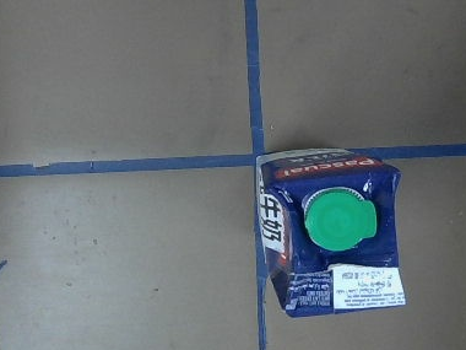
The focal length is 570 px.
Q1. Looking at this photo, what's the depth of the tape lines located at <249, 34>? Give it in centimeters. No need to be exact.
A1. 47cm

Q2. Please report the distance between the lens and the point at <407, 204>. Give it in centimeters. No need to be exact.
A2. 48cm

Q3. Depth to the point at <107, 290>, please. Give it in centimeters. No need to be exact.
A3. 50cm

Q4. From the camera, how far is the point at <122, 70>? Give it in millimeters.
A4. 480mm

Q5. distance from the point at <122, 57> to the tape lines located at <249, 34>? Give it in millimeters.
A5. 105mm

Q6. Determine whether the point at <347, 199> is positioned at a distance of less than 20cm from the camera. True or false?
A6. false

